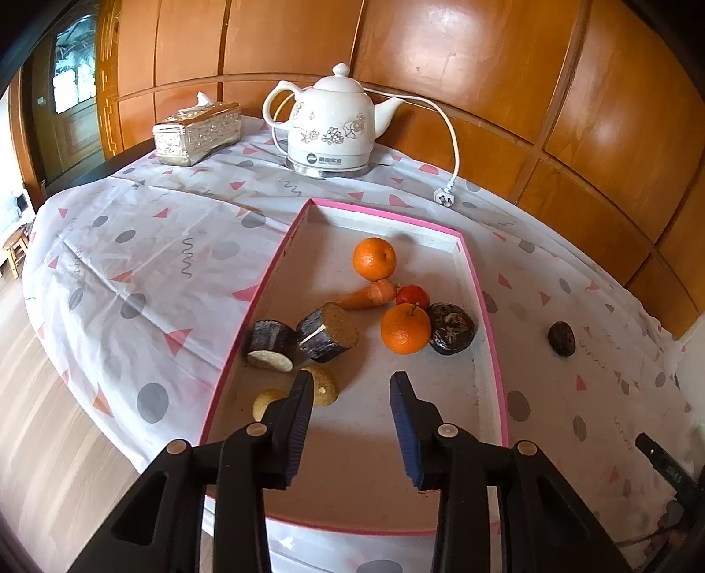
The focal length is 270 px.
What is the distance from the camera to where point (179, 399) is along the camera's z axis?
15.6 centimetres

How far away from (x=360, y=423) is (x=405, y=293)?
0.365 feet

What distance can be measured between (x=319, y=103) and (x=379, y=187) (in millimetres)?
164

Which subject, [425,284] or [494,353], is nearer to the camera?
[494,353]

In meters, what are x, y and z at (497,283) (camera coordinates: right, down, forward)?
(0.184, -0.030, 0.301)

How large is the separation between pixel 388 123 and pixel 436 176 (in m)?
0.137

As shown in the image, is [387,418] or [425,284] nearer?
[387,418]

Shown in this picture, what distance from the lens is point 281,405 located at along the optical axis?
86 millimetres

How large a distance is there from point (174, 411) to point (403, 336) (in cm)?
17.4

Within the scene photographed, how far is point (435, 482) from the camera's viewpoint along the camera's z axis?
0.062m

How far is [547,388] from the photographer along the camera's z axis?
0.705 feet

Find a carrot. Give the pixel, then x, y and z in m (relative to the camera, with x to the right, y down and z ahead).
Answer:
(368, 296), at (0.015, -0.009, 0.225)

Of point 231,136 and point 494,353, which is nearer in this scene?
point 494,353

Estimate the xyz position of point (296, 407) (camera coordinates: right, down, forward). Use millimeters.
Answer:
(-18, 33, 84)

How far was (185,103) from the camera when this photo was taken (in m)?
0.533

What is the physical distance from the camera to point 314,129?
34.2 centimetres

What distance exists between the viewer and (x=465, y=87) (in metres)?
0.330

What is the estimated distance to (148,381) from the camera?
15.7 cm

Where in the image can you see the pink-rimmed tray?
[488, 318]
